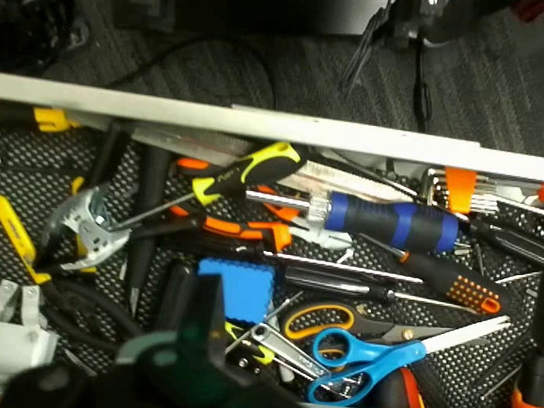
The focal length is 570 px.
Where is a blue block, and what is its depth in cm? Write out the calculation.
Location: (243, 290)
Edges: (230, 317), (239, 262)
Span in pixels = √((239 - 230)² + (317 - 262)²) = 56 px
Actual span ≈ 5.2 cm
Depth = focal length × actual span / span in pixels = 570 × 5.2 / 56 = 52.9 cm
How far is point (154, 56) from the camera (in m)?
1.234
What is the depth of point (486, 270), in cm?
56.2
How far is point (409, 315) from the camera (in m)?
0.567
